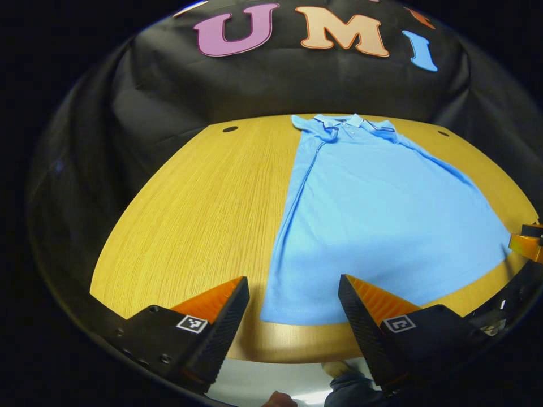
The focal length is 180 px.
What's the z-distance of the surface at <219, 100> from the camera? Approx. 55.5 cm
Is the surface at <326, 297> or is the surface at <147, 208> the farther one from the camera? The surface at <147, 208>
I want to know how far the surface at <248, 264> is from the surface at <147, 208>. Approx. 23.8 cm
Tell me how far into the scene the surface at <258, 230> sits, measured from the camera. Approx. 20.6 cm
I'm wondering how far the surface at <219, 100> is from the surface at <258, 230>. Approx. 61.7 cm
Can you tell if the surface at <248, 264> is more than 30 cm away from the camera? No
